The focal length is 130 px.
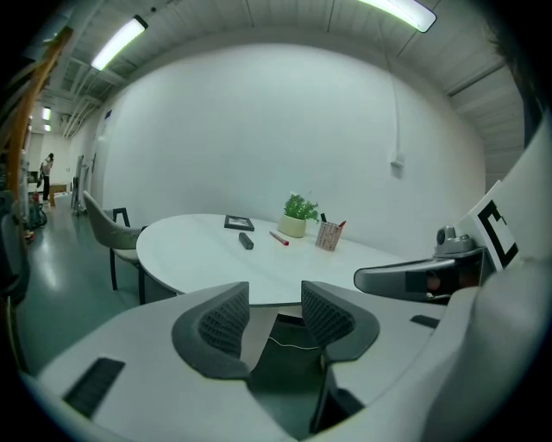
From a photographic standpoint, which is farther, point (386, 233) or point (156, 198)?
point (156, 198)

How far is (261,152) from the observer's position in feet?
2.433

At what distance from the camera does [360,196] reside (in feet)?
2.357

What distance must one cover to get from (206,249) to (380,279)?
0.342 metres

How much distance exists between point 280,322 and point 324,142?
1.337m

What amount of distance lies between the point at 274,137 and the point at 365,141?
583 mm

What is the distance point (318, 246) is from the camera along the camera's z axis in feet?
1.679

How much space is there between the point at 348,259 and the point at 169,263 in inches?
21.48

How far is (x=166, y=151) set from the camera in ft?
2.652

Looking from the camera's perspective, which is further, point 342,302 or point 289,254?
point 289,254

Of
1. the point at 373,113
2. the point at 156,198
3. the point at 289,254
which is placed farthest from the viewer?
the point at 156,198

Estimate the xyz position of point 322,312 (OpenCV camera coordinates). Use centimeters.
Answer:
(3.4, 6.7, 7.8)

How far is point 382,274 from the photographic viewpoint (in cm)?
10.9

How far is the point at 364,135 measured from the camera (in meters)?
0.663

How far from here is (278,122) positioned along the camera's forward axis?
0.705 meters

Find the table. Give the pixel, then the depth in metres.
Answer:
[199, 249], 0.285 metres

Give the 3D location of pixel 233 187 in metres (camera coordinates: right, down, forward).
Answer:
(-0.261, -0.190, 0.788)

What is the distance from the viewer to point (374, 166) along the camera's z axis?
2.244ft
